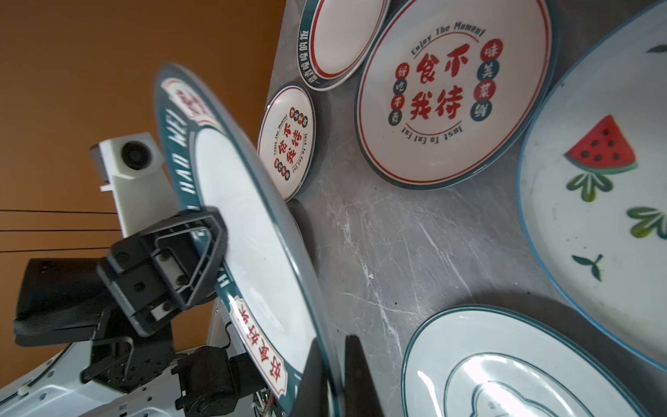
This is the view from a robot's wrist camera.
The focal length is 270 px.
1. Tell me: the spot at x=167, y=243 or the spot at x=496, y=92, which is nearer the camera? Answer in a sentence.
That would be the spot at x=167, y=243.
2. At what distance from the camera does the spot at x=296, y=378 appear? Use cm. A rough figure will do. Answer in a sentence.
That's 15 cm.
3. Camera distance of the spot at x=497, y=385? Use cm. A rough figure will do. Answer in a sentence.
That's 22 cm.
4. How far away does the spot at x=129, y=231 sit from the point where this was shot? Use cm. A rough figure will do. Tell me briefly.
Looks like 20 cm.
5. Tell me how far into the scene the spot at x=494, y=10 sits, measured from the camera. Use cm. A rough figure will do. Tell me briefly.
23 cm.
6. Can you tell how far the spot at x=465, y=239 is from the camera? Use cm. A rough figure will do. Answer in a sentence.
It's about 25 cm away.
